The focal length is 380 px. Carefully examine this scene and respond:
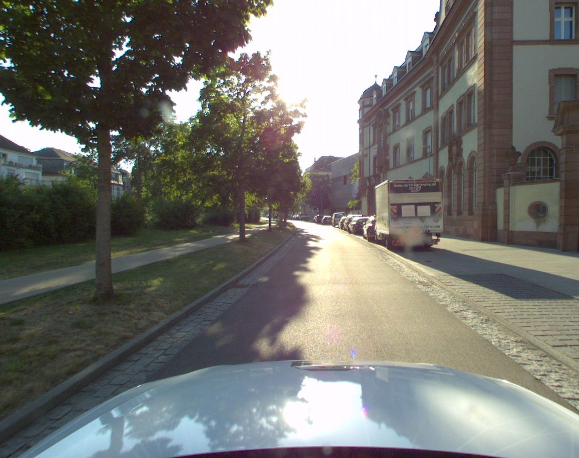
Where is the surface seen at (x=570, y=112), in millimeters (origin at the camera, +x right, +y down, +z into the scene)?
(11373, -4633, 14481)

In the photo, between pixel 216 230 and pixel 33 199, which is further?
pixel 216 230

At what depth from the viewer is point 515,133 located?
19.7 m

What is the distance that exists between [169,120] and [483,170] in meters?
18.9

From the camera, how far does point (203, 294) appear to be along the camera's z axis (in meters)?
7.69

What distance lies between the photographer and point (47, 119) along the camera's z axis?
585cm

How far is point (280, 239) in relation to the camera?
2297 centimetres

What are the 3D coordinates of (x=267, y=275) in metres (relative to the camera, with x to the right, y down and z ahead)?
(-0.56, 1.25, 10.51)

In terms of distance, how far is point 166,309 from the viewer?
6403 mm

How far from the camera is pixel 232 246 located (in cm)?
1690

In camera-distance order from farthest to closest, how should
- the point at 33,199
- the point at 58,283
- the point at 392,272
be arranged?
the point at 33,199
the point at 392,272
the point at 58,283

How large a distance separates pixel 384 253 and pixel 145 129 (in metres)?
12.1

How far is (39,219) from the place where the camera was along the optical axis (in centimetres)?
1279

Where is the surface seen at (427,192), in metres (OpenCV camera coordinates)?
(5.96, -1.54, 15.95)

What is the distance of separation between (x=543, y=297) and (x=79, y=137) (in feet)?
28.7

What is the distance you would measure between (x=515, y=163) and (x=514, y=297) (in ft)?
45.6

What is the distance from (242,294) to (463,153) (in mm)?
20930

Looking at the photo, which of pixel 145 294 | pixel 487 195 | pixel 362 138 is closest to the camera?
pixel 145 294

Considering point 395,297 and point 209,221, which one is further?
point 209,221

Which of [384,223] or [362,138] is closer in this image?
[384,223]

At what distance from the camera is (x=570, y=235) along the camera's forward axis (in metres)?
14.5

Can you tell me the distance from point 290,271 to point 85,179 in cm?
6915

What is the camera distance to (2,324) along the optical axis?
208 inches
